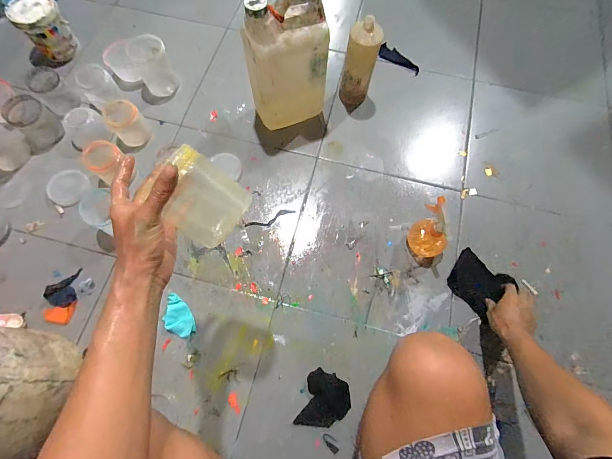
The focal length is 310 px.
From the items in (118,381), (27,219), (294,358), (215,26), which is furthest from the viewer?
(215,26)

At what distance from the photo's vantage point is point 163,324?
69.8 cm

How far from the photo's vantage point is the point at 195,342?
27.59 inches

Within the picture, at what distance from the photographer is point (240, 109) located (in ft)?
2.995

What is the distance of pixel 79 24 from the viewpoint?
1.120 meters

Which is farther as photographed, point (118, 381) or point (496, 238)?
point (496, 238)

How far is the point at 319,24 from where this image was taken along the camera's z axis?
0.664 meters

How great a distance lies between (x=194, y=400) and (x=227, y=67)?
2.956ft

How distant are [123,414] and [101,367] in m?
0.045

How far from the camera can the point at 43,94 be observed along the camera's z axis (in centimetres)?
83.2

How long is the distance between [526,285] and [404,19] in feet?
3.570

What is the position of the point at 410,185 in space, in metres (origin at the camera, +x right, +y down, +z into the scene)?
(0.277, -0.117, 0.837)

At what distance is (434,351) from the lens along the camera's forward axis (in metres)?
0.341

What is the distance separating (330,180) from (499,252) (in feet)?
1.539

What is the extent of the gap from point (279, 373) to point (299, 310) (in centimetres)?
14.0

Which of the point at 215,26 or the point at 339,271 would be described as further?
the point at 215,26

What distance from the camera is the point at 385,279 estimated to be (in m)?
0.755

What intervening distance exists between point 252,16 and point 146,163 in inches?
18.87

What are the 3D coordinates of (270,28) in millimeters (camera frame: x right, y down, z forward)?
(-71, -400, 624)

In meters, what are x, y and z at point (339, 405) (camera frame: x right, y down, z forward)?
(0.069, 0.370, 0.658)

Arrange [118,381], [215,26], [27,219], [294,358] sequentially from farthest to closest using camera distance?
[215,26]
[27,219]
[294,358]
[118,381]

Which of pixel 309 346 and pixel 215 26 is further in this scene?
pixel 215 26

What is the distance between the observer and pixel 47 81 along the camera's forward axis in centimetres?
83.3
